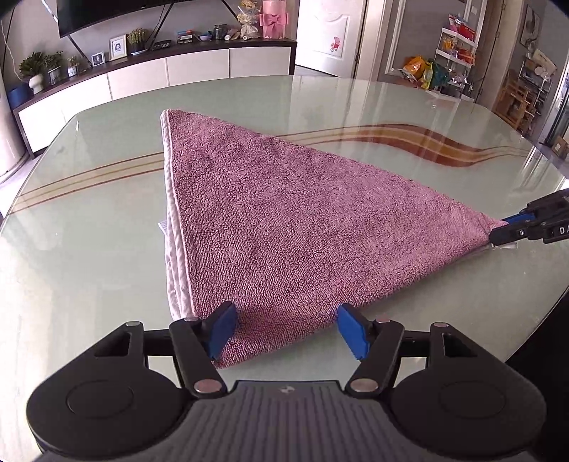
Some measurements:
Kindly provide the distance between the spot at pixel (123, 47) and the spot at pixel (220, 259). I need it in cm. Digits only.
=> 188.3
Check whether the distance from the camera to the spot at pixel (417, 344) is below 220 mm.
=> Yes
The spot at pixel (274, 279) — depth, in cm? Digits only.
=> 18.6
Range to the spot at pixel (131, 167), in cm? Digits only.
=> 27.5
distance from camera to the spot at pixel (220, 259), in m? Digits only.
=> 0.192
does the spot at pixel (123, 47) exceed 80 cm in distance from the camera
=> Yes
